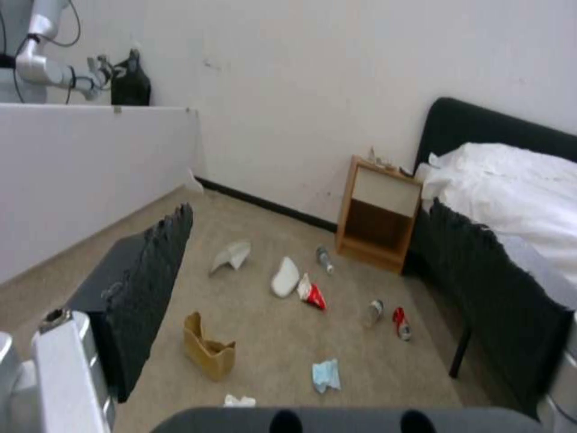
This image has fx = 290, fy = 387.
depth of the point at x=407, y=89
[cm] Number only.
184
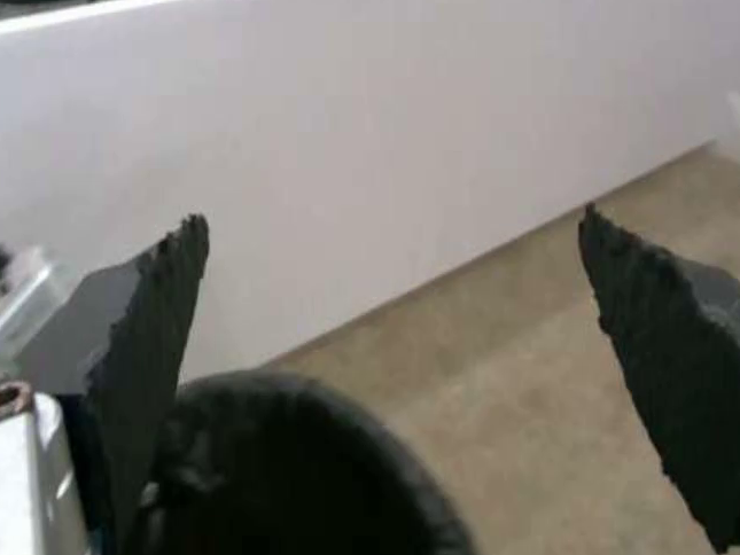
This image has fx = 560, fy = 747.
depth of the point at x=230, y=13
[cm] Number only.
60
